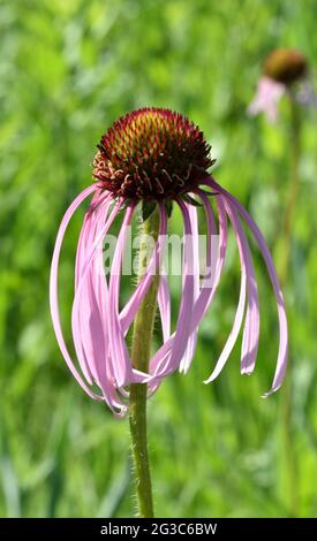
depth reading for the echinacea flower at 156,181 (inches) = 14.5
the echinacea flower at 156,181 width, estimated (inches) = 2.2
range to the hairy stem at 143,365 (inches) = 14.1
